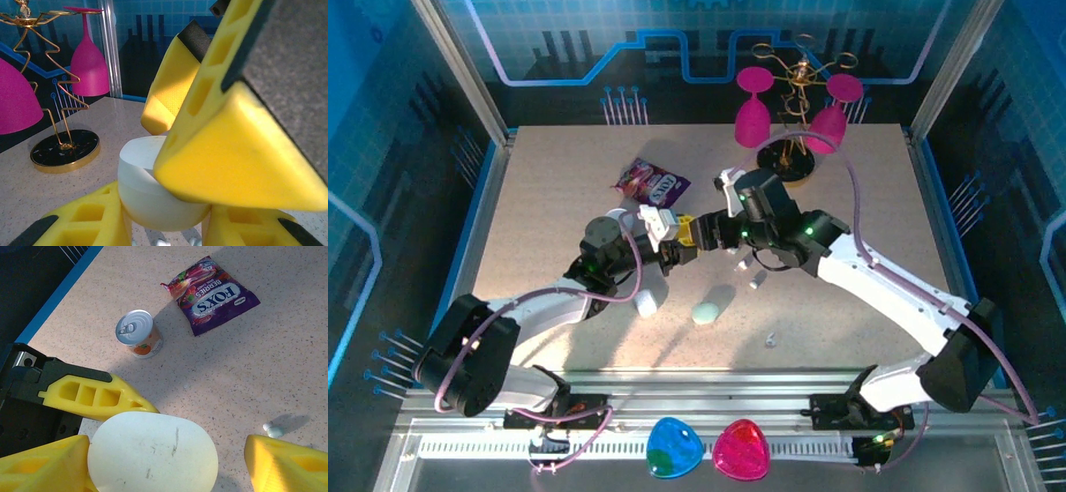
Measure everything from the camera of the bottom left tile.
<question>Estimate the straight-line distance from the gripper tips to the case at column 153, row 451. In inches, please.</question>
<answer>0.3</answer>
